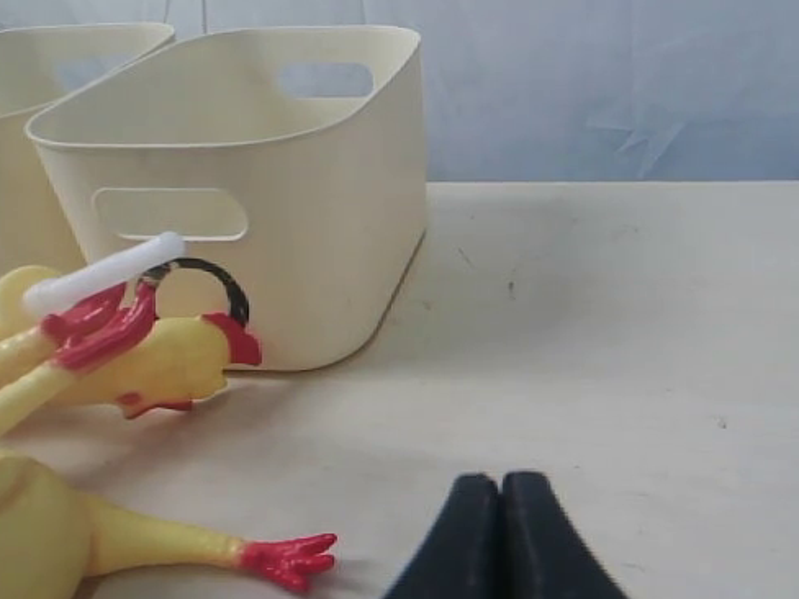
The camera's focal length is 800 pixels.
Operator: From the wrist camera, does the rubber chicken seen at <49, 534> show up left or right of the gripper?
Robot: Aligning the TCP with the rubber chicken seen at <49, 534> requires a shift to the left.
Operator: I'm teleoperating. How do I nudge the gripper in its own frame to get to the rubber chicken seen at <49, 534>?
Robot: The hand-frame displacement from the fingertips to the rubber chicken seen at <49, 534> is 16.8 centimetres left, 11.3 centimetres down and 16.1 centimetres forward.
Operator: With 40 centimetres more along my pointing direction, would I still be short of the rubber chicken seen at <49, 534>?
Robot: no
